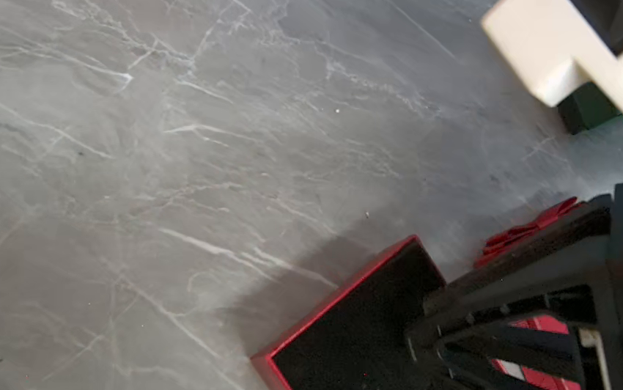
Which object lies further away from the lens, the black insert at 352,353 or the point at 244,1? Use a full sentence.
When the black insert at 352,353 and the point at 244,1 are compared by camera distance, the farther is the point at 244,1.
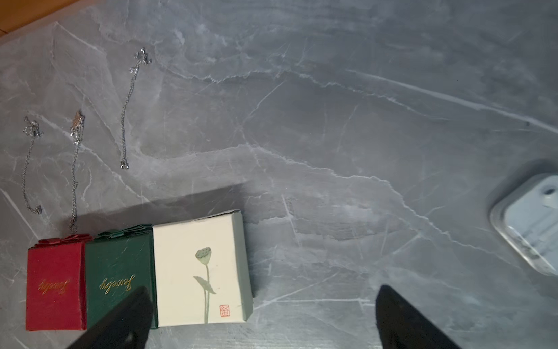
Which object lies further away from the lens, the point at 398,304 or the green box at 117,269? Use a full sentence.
When the point at 398,304 and the green box at 117,269 are compared by camera distance, the farther is the green box at 117,269.
